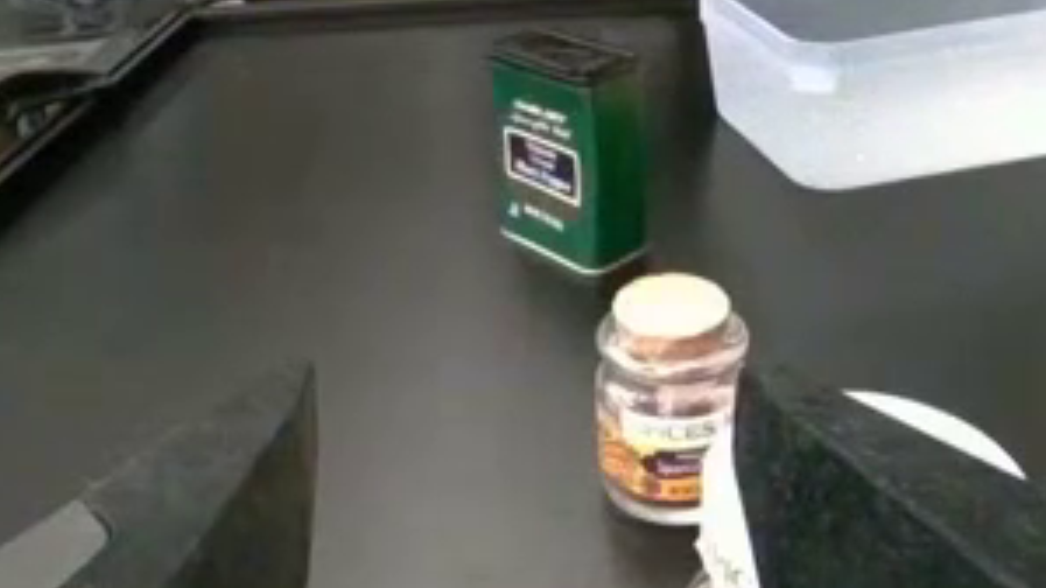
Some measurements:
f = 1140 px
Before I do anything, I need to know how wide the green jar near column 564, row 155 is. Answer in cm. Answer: 6
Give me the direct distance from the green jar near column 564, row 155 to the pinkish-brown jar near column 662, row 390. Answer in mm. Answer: 148
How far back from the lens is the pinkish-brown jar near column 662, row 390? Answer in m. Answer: 0.29
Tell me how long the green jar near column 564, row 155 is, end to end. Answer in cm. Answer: 9
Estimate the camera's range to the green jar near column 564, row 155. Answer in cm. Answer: 42
